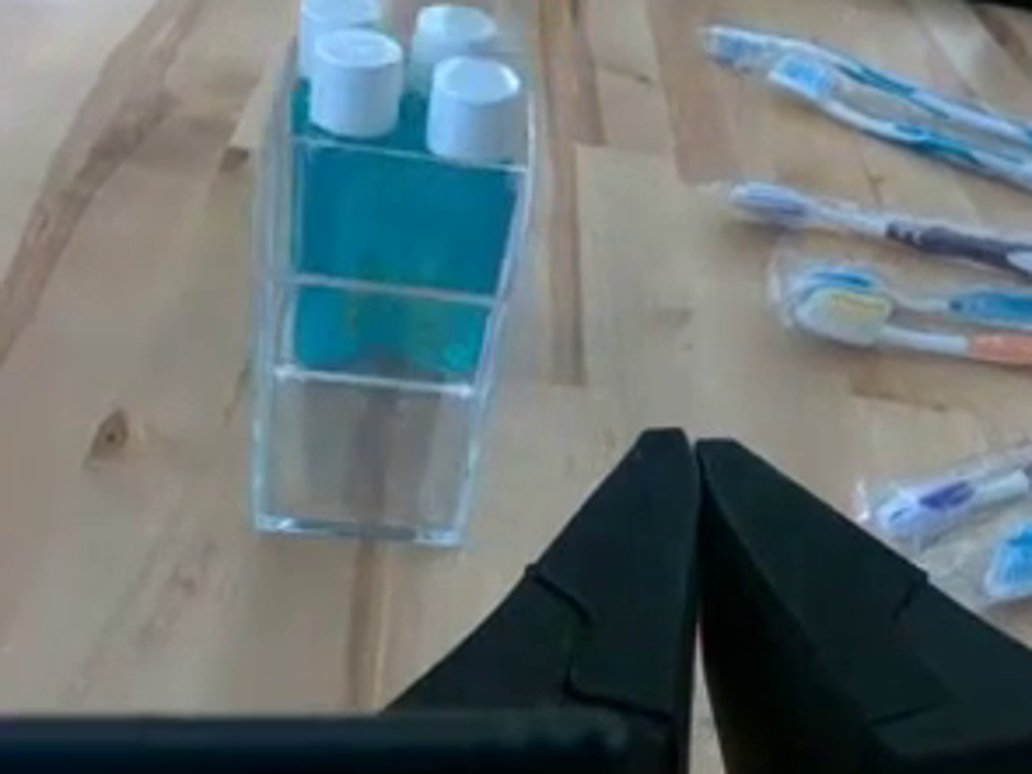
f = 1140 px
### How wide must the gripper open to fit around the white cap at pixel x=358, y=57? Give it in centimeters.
Around 2.2 cm, I'd say.

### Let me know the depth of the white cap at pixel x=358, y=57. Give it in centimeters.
It's 28.6 cm away.

